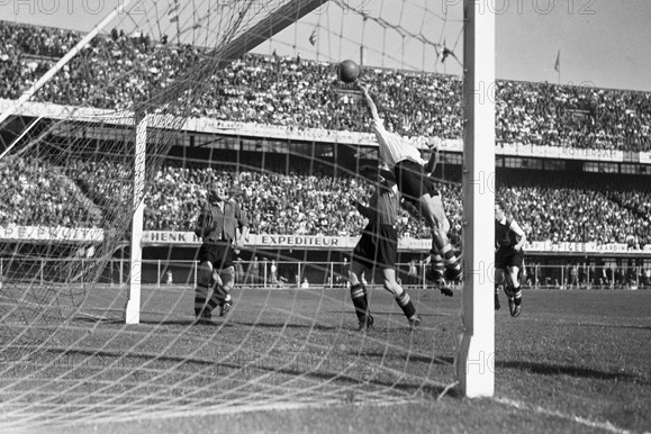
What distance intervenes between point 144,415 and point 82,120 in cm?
468

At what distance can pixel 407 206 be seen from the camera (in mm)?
12051

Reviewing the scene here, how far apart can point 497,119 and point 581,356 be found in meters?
33.3

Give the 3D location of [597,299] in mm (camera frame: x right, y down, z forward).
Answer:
(8584, 2607, 25009)

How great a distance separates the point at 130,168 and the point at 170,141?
0.56 m

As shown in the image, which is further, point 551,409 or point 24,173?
point 24,173

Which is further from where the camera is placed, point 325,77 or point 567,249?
point 567,249

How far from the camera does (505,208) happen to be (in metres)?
14.0

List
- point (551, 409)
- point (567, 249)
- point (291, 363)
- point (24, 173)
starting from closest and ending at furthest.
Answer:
point (551, 409) → point (291, 363) → point (24, 173) → point (567, 249)

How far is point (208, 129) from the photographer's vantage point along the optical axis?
30168mm

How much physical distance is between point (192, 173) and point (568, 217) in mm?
20179

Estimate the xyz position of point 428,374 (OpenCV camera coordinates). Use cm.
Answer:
(76, 116, 582)

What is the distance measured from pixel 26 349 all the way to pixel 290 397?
3.93m

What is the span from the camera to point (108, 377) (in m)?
5.96

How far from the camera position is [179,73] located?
997cm

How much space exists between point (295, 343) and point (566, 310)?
431 inches

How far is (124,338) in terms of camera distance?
28.9 feet

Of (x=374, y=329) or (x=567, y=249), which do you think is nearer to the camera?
(x=374, y=329)

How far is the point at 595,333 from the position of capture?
1061 centimetres

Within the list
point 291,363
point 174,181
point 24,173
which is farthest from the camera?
point 174,181

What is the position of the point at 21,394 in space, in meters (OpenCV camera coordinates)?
(-2.01, 1.17, 5.26)

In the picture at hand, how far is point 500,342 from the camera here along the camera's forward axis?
879 centimetres

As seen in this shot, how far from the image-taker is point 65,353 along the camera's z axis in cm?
739
